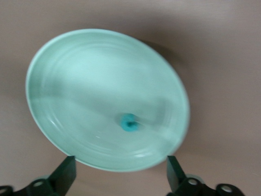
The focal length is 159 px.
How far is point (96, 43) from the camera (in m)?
0.163
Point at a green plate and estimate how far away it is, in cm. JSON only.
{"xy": [61, 81], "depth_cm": 19.8}
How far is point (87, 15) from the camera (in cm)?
16.5
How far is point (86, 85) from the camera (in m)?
0.197
